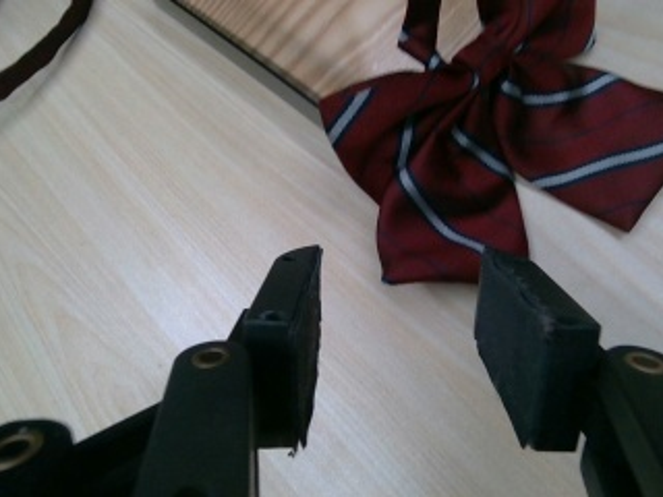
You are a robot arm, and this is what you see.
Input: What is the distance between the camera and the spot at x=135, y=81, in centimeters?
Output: Approximately 25.9 centimeters
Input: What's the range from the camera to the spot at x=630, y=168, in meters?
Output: Approximately 0.170 meters
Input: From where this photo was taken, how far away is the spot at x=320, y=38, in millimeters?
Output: Approximately 218 millimeters
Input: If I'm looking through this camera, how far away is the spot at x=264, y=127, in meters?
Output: Approximately 0.228 meters
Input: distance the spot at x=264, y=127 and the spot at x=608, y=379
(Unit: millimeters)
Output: Approximately 198 millimeters
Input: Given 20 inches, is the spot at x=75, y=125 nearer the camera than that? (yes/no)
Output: Yes
